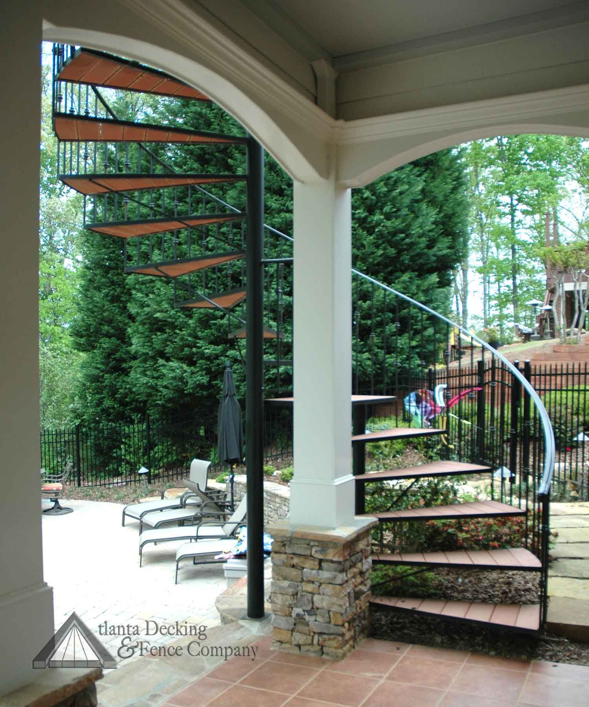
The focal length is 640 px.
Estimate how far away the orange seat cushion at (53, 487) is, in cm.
944.5
